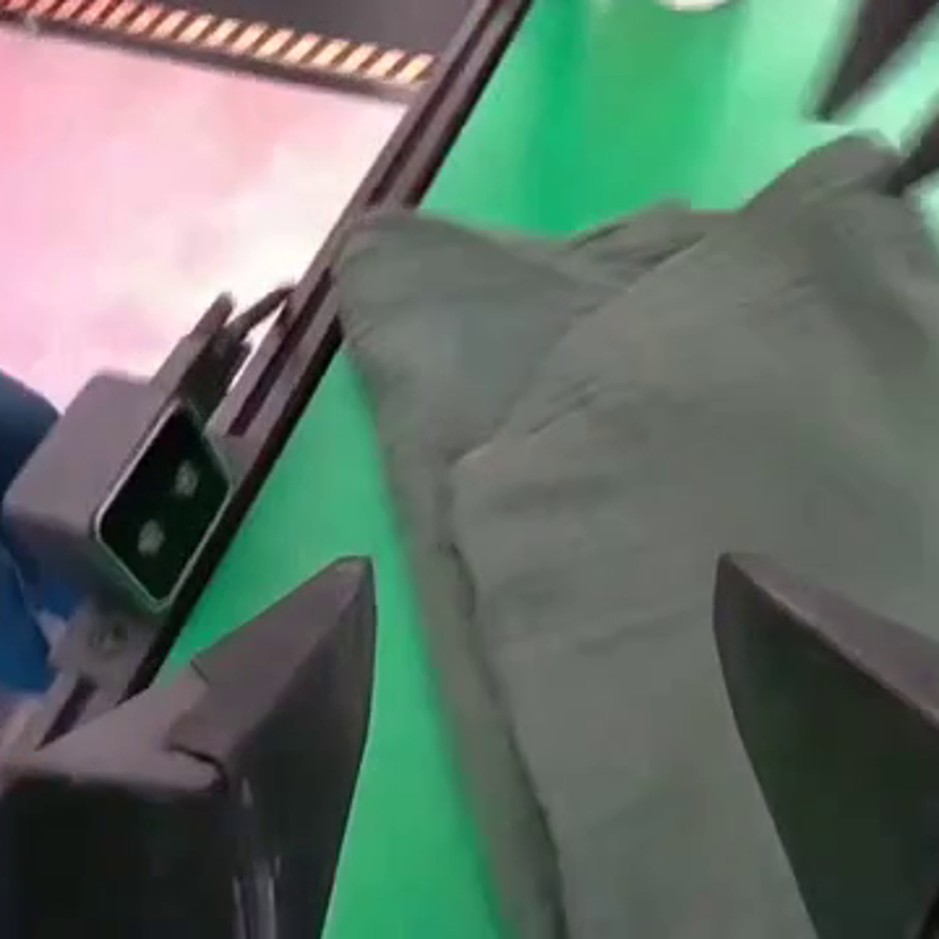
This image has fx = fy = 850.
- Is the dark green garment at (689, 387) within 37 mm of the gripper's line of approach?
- nope
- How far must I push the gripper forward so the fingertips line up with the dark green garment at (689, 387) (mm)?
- 166 mm
